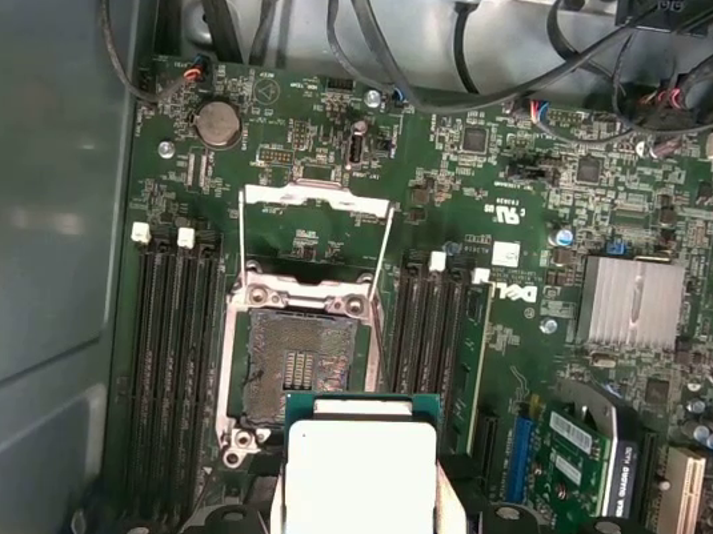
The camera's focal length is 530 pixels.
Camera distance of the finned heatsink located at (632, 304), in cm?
26.0 cm

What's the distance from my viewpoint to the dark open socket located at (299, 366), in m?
0.255 m

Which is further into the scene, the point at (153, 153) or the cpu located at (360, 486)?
the point at (153, 153)

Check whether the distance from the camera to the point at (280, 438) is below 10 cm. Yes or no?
no

